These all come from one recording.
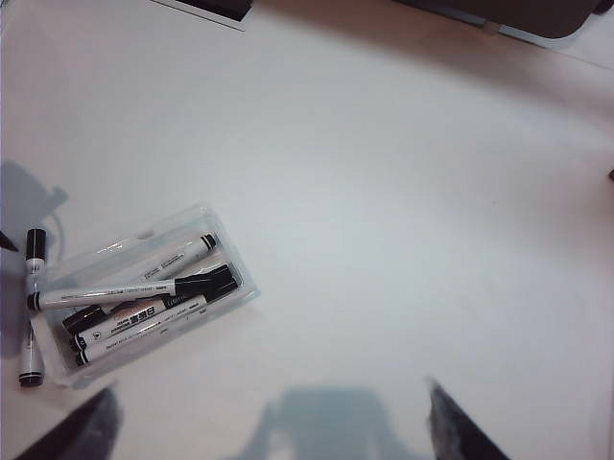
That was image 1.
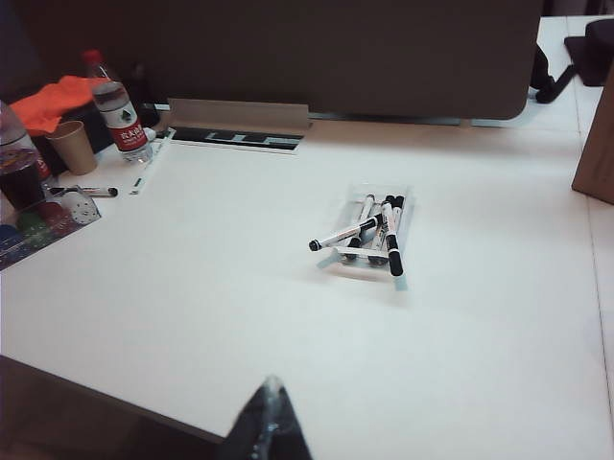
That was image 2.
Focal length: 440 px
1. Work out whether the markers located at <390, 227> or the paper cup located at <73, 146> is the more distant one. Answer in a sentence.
As for the markers located at <390, 227> and the paper cup located at <73, 146>, the farther away is the paper cup.
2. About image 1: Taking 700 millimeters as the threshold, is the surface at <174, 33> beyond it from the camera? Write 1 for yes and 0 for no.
0
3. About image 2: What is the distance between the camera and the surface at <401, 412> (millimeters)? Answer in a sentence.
The range from the camera to the surface at <401, 412> is 441 millimeters.
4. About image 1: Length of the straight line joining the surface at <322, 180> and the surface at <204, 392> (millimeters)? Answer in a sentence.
From the surface at <322, 180> to the surface at <204, 392> it is 244 millimeters.
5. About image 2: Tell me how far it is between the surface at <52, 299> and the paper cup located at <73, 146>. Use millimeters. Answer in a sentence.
The surface at <52, 299> and the paper cup located at <73, 146> are 373 millimeters apart.
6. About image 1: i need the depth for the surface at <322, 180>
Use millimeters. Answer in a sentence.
Relative to the camera, the surface at <322, 180> sits at a depth of 481 millimeters.
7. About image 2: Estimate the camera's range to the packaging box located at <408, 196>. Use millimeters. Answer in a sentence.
From the lens, the packaging box located at <408, 196> is about 716 millimeters away.
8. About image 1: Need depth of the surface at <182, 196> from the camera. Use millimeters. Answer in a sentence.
The range from the camera to the surface at <182, 196> is 458 millimeters.
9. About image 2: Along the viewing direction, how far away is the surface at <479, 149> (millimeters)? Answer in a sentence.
The surface at <479, 149> sits 806 millimeters from the camera.
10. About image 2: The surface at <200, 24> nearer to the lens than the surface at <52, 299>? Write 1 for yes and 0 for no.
0
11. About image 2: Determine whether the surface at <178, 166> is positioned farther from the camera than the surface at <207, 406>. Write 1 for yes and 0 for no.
1
